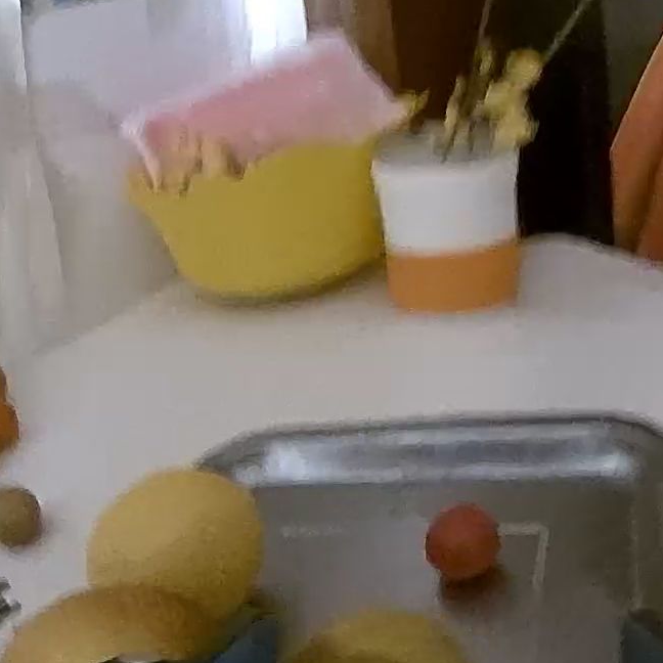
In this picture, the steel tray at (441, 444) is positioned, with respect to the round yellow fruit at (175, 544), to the right.
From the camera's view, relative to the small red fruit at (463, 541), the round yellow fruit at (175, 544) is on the left.
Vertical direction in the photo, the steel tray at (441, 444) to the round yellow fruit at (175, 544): down.
